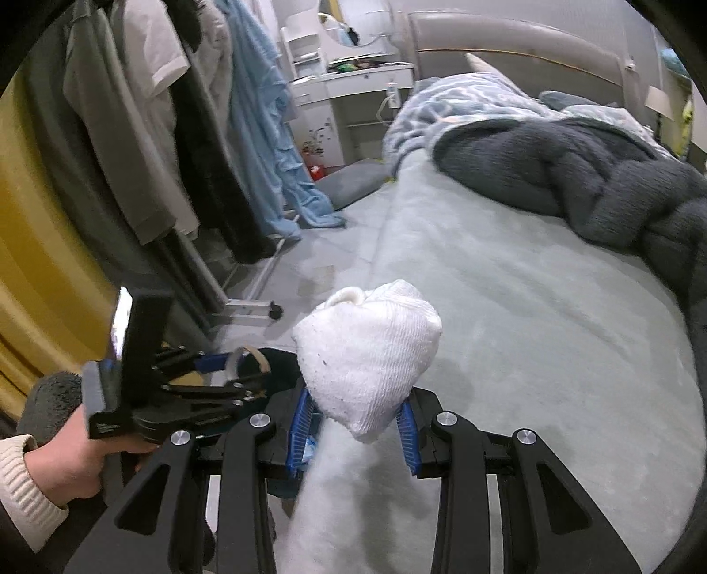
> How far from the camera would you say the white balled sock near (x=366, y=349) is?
3.7 inches.
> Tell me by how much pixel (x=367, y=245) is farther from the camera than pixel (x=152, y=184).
27.2 inches.
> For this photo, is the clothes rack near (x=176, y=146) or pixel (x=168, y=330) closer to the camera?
The clothes rack near (x=176, y=146).
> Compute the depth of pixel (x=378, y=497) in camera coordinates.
5.7 inches.
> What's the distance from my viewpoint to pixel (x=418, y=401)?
3.6 inches.
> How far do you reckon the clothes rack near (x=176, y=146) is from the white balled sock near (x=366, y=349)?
25.0 inches.
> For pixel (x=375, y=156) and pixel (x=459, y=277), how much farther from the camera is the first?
56.7 inches.
